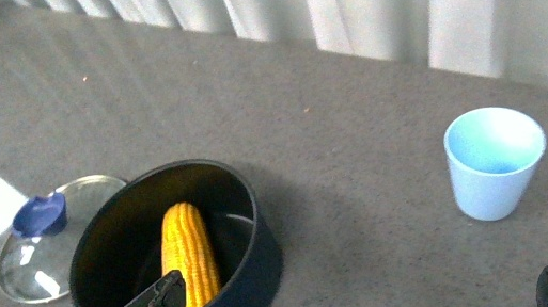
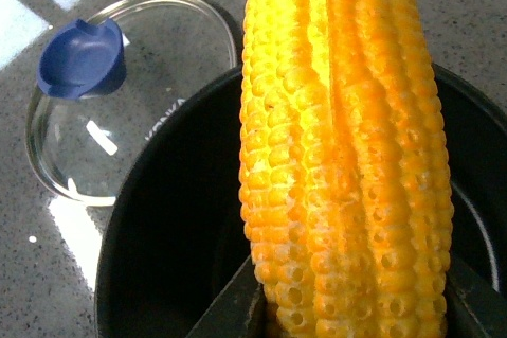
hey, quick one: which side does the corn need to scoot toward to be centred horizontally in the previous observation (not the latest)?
right

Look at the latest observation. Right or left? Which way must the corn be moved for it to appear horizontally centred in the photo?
left

